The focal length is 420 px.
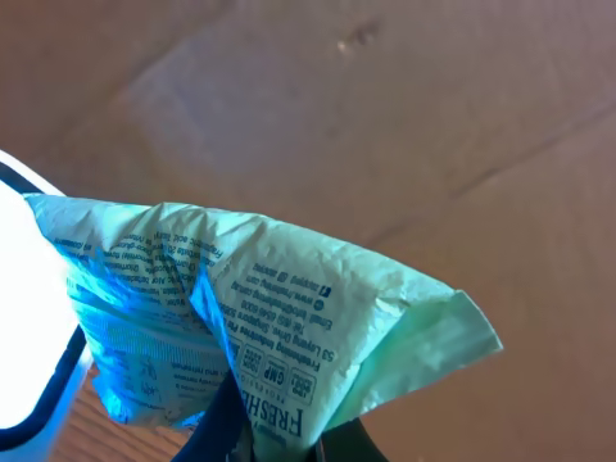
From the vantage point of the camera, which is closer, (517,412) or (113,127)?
(113,127)

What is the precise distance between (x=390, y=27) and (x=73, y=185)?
0.591ft

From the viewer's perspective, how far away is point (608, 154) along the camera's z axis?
8.52 inches

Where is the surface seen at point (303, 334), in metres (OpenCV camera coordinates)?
(-0.001, 0.018, 0.074)

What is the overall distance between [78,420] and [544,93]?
0.287m

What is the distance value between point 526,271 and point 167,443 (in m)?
0.242

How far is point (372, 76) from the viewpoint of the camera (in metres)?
0.197

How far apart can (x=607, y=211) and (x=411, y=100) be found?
0.127 meters

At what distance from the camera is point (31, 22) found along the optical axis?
7.27 inches

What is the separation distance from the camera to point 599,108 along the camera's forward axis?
205 mm

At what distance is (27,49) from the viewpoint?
18.9cm

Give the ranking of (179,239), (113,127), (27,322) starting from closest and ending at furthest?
(179,239) → (27,322) → (113,127)

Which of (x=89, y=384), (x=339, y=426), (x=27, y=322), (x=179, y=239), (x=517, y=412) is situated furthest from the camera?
(x=517, y=412)

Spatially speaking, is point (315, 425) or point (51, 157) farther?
point (51, 157)

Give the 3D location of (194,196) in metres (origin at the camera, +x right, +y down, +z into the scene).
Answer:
(-0.062, -0.018, 0.224)

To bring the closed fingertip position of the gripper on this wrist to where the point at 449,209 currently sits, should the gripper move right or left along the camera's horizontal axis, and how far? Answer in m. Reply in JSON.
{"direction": "right", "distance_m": 0.081}

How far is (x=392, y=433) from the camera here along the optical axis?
31.1 cm

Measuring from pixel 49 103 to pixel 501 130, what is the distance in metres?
0.225

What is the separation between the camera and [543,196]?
22.6 centimetres

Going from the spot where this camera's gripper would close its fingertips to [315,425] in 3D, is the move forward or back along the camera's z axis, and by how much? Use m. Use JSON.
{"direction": "back", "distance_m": 0.026}

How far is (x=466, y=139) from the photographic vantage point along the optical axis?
8.32 inches

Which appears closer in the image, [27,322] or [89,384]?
[27,322]

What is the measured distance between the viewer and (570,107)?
0.673 ft

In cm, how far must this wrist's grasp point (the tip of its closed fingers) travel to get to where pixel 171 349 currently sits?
3.2

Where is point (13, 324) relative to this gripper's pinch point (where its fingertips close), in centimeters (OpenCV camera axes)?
(-9.4, -0.3, 3.9)

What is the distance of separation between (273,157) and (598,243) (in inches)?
7.42

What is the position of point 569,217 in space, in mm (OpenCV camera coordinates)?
(142, -7, 232)
